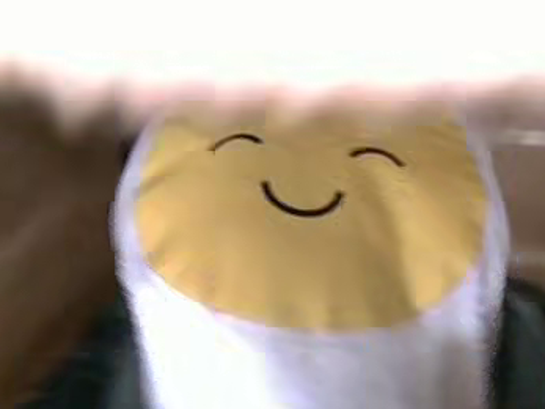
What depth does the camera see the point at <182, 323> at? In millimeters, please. 70 millimeters
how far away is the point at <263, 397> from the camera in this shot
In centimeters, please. 6.9 centimeters
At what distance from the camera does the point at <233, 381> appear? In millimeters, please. 69 millimeters
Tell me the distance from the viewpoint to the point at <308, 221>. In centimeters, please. 7.7 centimeters
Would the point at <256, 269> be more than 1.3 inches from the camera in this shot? Yes
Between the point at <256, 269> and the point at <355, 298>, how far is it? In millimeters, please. 12 millimeters
